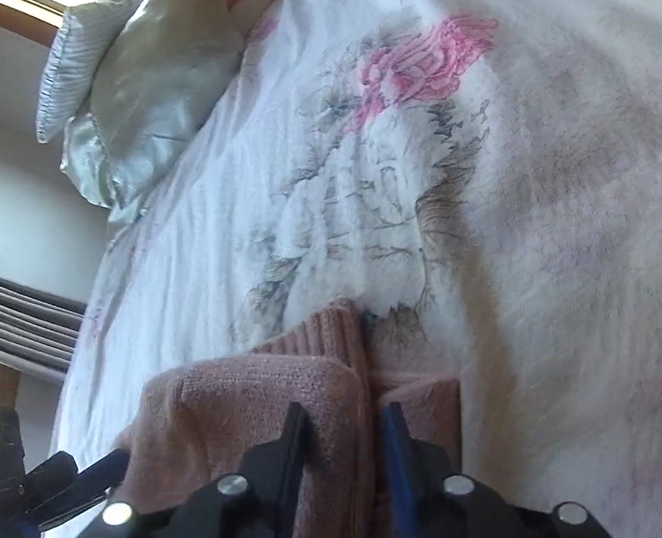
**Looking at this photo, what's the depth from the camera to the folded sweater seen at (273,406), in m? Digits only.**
0.122

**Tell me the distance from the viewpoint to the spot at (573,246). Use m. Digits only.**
0.110

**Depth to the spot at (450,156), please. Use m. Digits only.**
0.161

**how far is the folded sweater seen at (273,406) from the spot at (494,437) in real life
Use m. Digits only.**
0.075

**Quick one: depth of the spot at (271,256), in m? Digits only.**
0.252

